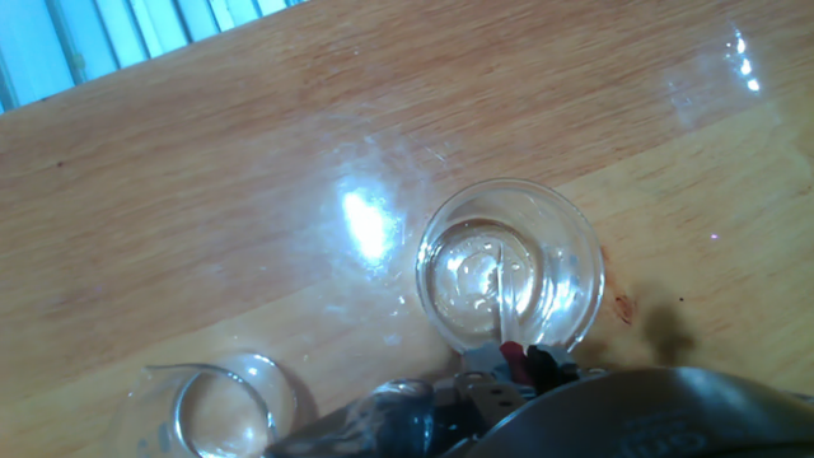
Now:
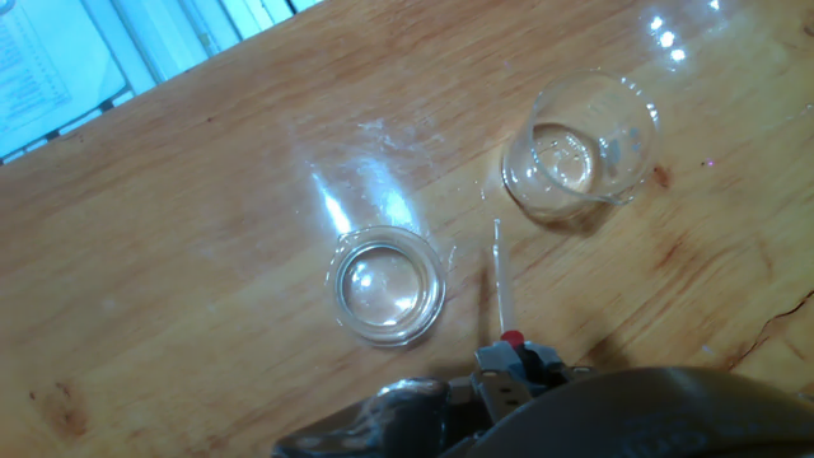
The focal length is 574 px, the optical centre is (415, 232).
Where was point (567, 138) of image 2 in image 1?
[508, 240]
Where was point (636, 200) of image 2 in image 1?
[588, 337]
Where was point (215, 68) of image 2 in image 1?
[79, 100]
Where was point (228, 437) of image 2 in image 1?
out of view
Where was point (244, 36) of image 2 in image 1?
[123, 63]
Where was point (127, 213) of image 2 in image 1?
out of view
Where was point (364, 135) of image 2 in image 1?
[250, 206]
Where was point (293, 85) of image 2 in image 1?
[171, 133]
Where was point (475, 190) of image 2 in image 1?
[382, 294]
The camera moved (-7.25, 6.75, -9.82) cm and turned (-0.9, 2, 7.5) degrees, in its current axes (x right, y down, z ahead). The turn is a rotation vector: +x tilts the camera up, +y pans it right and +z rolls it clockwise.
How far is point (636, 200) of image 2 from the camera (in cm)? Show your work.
Match in image 1: (588, 337)
Lens distortion: small
Without the rotation = (588, 337) rotated by (0.9, -2, -7.5) degrees = (577, 305)
Parallax in y = 305 − 200 = 105 px
Pixels from centre = 305 − 232 = 73 px
Depth = (focal length × move down − pixels from centre × move ahead) ÷ parallax = (574 × 6.75 − 73 × (-9.82)) ÷ 105 = (3874.5 − (-716.86)) ÷ 105 = 4591.36 ÷ 105 = 43.7 cm
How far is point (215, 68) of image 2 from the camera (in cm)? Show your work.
Match in image 1: (79, 100)
Lens distortion: small
Without the rotation = (79, 100) rotated by (0.9, -2, -7.5) degrees = (35, 135)
Parallax in x = 35 − 215 = -180 px
Pixels from centre = 35 − 415 = -380 px
Depth = (focal length × move right − pixels from centre × move ahead) ÷ parallax = (574 × (-7.25) − (-380) × (-9.82)) ÷ (-180) = (-4161.5 − 3731.6) ÷ (-180) = -7893.1 ÷ (-180) = 43.9 cm
